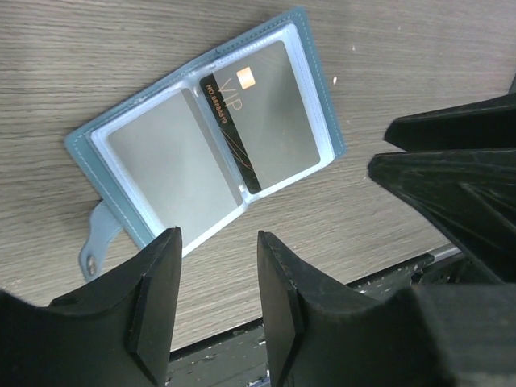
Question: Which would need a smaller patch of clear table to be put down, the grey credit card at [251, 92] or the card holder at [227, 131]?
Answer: the grey credit card

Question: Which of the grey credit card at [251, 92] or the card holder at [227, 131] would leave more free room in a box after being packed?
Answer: the grey credit card

